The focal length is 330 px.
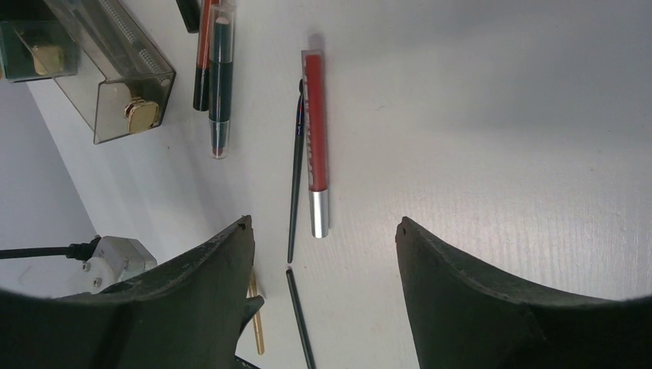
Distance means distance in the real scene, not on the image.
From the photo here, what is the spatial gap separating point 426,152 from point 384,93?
1.62 inches

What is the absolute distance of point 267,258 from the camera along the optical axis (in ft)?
1.056

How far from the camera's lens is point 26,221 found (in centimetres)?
61.0

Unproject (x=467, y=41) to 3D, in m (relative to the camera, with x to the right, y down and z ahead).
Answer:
(0.065, -0.068, 0.155)

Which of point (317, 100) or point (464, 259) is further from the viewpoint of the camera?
point (317, 100)

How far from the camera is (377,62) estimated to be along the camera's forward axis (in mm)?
185

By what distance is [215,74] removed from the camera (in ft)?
0.817

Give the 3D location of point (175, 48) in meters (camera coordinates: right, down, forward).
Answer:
(-0.134, -0.119, 0.288)

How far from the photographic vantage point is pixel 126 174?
456mm

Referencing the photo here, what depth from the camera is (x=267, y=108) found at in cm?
24.8

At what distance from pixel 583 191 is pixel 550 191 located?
0.041 feet

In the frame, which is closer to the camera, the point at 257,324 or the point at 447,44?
the point at 447,44

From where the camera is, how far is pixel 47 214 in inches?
24.93

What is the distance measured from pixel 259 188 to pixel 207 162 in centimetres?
7.2

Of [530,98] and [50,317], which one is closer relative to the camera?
[50,317]

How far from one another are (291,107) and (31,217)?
66.5 cm

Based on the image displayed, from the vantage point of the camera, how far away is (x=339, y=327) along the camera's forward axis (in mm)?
295
